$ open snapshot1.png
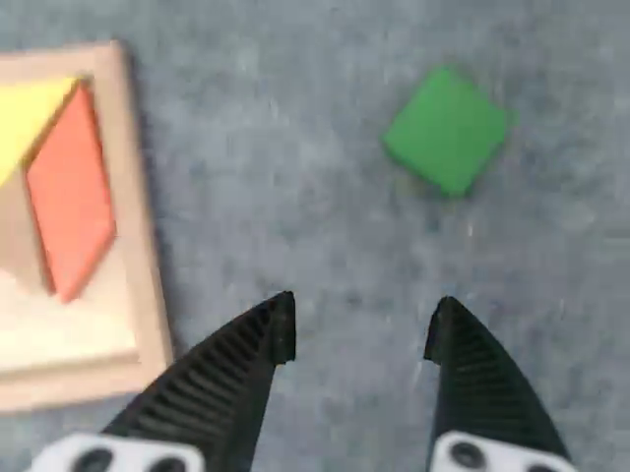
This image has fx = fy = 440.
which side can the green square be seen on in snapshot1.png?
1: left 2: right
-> 2
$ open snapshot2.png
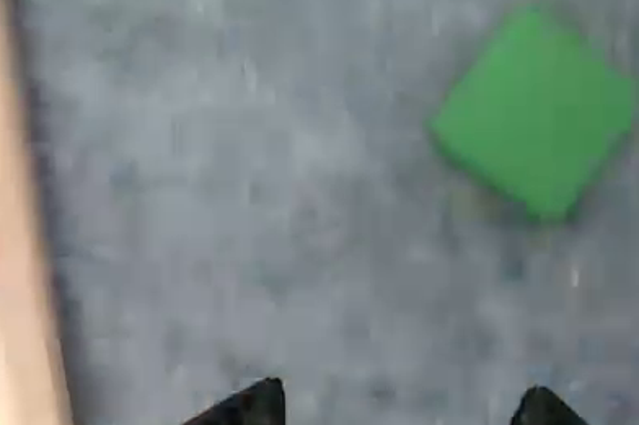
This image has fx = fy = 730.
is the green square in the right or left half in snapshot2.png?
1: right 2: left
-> 1
